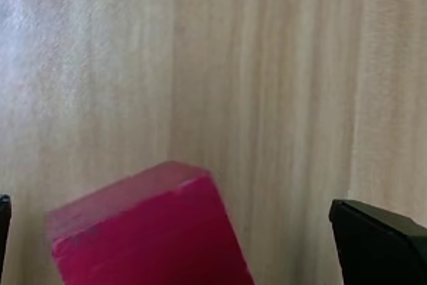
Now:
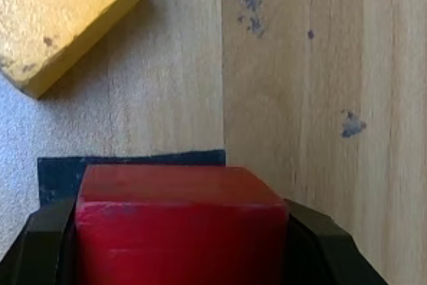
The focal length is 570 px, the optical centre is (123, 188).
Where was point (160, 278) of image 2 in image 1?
moved
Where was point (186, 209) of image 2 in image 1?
moved
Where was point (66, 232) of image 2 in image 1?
on the gripper
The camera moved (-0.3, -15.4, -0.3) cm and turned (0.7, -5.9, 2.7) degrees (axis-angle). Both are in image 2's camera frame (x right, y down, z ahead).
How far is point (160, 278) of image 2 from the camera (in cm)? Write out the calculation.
In image 1: it moved, so can't triangulate
Depth by eye ≈ 11.1 cm
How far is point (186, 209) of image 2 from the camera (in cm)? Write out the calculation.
In image 1: it moved, so can't triangulate
Depth by eye ≈ 10.9 cm
